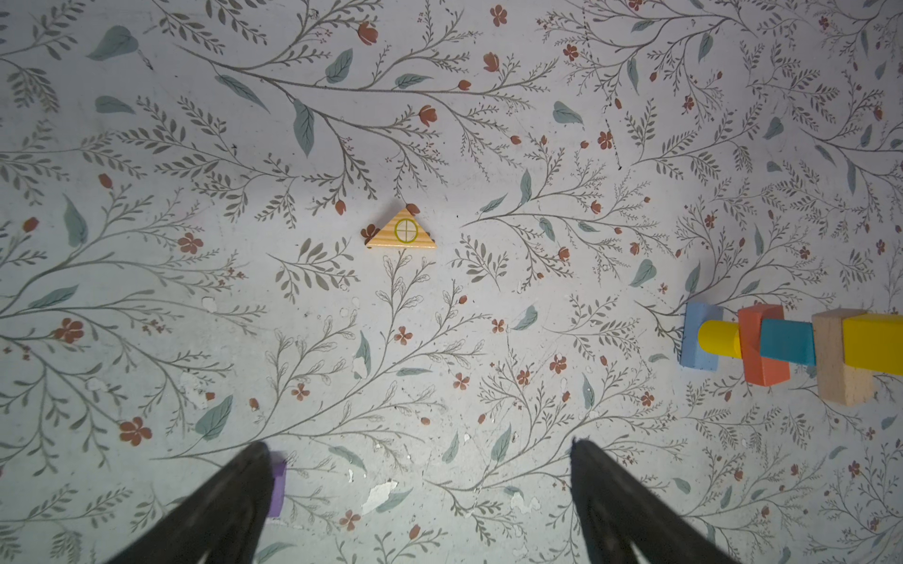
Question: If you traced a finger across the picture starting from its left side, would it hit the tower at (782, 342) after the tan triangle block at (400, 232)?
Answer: Yes.

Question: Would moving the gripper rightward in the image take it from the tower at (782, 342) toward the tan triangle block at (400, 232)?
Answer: No.

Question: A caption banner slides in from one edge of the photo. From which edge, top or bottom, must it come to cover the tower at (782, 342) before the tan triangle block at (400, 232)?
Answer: Bottom.

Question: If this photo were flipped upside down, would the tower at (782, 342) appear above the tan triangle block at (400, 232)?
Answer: Yes.

